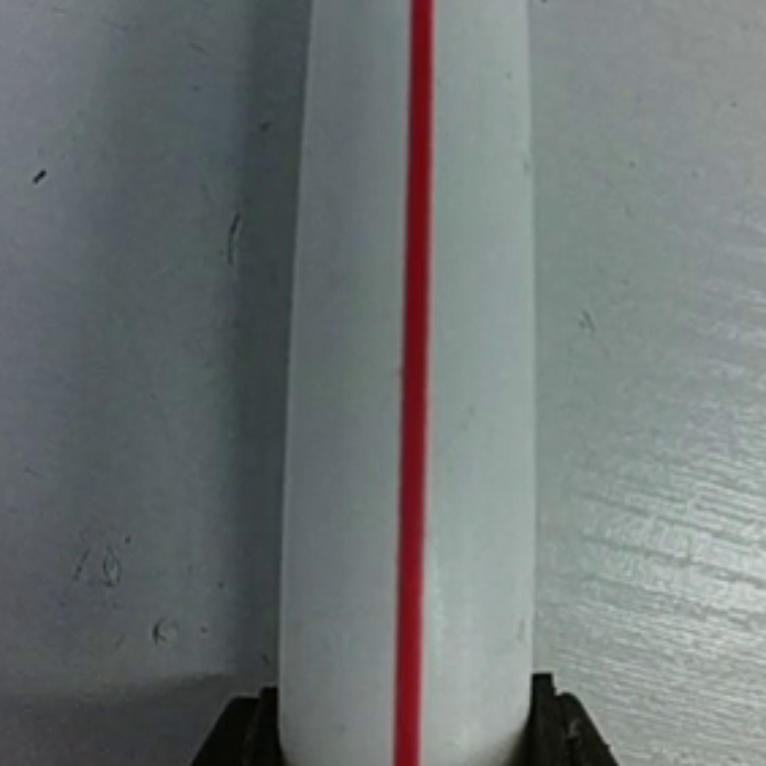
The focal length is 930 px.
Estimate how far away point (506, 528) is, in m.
0.099
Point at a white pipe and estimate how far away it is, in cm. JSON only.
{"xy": [346, 536], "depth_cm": 9.7}
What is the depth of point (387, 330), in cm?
10.4
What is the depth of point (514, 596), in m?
0.097
